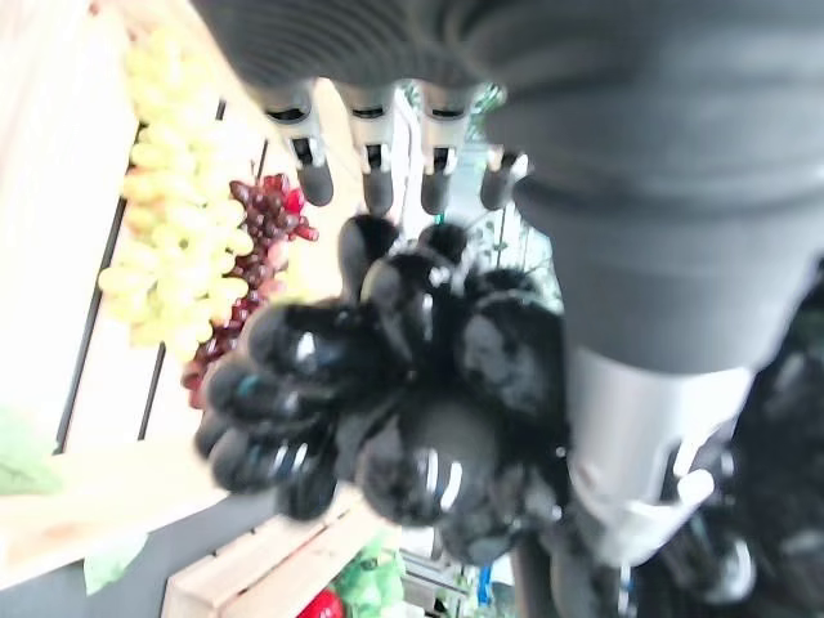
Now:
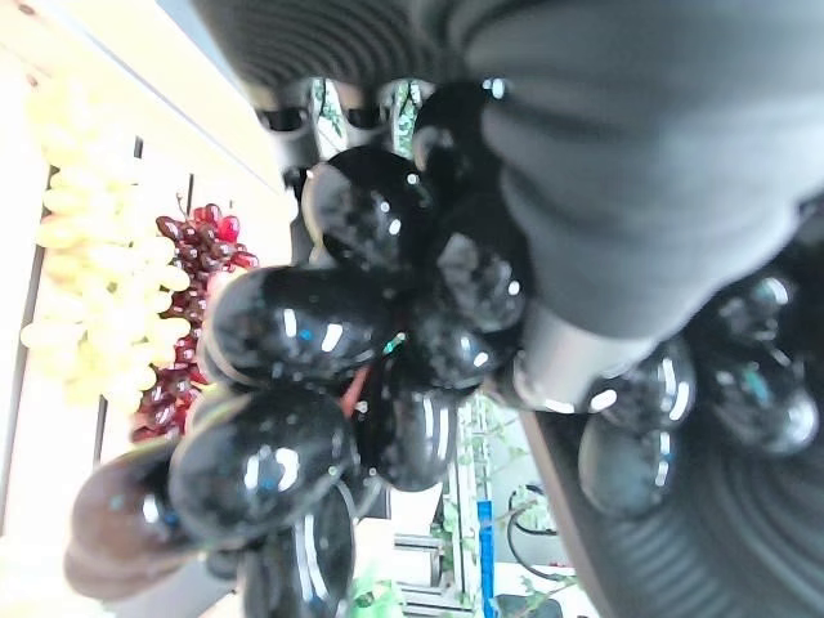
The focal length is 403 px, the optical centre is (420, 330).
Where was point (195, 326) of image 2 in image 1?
[252, 288]
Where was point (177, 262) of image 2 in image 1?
[244, 226]
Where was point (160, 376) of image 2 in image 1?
[216, 331]
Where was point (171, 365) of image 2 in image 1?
[227, 322]
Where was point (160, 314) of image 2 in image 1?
[223, 274]
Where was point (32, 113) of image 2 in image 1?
[128, 67]
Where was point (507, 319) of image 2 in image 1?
moved
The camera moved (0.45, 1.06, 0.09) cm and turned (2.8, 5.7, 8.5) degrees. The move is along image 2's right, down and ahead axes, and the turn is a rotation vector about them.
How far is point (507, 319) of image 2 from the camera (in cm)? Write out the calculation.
Same point in image 1: it moved, so can't triangulate
Depth ≈ 8.5 cm
